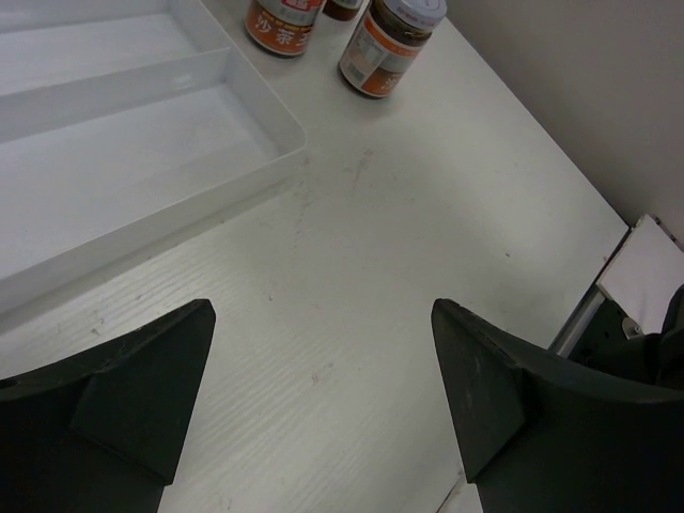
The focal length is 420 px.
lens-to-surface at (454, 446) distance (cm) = 29.1
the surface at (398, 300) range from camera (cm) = 32.2
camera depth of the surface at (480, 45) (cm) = 59.2
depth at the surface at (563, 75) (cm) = 54.2
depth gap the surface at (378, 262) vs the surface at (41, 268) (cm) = 12.8
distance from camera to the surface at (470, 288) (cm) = 36.0
